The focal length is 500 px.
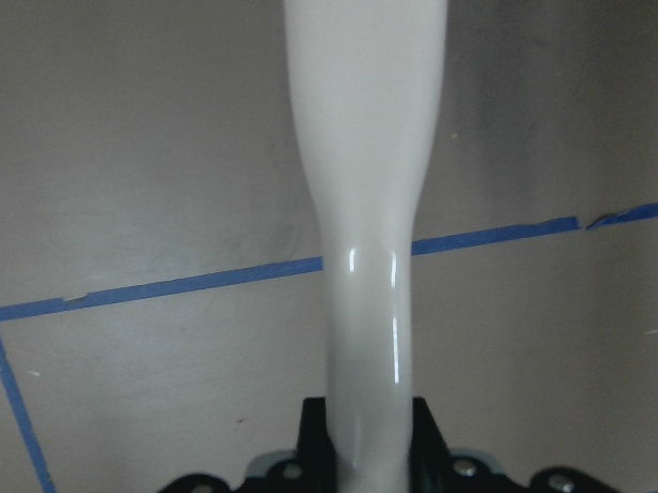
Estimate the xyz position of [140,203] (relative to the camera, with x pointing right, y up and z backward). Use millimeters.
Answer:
(-119, 27, -313)

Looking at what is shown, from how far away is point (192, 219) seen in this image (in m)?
0.318

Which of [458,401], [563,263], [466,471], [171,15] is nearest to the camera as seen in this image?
[466,471]

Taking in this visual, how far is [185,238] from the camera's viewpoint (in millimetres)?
321

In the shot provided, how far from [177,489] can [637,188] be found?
331 mm

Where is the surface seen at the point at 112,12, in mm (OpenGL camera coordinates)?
(-123, 133, -281)

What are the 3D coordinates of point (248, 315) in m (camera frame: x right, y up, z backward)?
(-0.055, -0.047, -0.338)

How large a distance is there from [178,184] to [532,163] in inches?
8.84

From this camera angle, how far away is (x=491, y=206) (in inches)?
12.68

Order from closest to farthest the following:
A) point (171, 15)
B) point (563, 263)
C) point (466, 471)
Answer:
point (466, 471)
point (171, 15)
point (563, 263)

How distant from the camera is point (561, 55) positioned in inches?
11.68

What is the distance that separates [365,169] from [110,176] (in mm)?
237

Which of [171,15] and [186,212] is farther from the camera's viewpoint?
[186,212]

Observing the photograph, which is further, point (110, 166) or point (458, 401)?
point (458, 401)

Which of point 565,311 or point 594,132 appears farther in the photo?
point 565,311

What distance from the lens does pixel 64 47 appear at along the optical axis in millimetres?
286

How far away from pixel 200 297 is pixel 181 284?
0.048ft

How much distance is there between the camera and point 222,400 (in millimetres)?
356

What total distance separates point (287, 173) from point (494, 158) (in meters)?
0.131

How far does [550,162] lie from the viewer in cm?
31.5

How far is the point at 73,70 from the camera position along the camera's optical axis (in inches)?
11.39

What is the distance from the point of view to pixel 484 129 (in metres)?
0.308

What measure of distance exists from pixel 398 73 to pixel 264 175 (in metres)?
0.203
